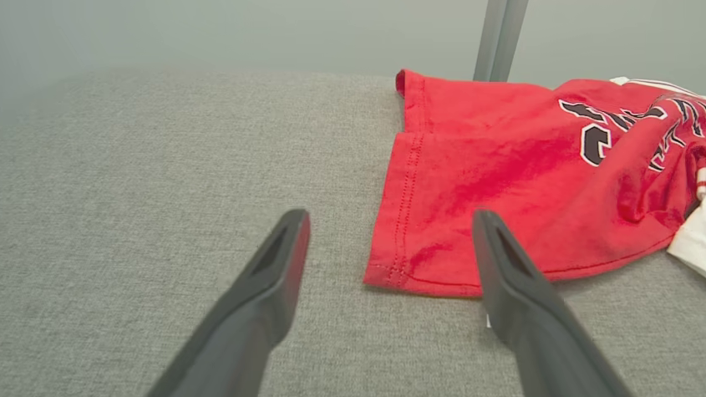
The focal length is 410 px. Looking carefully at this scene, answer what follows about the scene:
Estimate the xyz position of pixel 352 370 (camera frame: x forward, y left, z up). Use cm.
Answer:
(16.9, 0.0, -7.1)

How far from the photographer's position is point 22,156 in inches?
11.17

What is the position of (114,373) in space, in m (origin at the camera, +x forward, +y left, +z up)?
(0.167, 0.095, -0.070)

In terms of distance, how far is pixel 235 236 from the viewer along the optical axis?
223 mm

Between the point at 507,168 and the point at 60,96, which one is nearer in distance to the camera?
the point at 507,168

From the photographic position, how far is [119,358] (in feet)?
0.562

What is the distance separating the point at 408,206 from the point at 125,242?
0.151 meters

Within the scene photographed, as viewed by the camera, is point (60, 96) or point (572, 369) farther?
point (60, 96)

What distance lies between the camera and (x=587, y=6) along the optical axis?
1.912ft

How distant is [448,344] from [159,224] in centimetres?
16.4

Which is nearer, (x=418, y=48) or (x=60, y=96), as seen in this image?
(x=60, y=96)

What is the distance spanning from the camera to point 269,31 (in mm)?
629

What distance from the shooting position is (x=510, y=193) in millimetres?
242

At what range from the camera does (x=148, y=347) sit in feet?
0.575

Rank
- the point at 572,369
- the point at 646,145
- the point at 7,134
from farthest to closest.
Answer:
the point at 7,134, the point at 646,145, the point at 572,369

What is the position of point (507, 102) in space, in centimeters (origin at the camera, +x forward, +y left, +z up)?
(31.9, -12.4, 7.7)

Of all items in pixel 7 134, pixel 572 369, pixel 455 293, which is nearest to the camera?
pixel 572 369

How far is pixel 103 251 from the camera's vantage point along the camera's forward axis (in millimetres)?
214

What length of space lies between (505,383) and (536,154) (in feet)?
0.477

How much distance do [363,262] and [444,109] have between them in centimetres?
15.6

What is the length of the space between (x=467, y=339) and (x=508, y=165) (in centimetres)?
11.5

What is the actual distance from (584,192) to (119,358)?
236 mm

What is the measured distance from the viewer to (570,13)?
592 millimetres
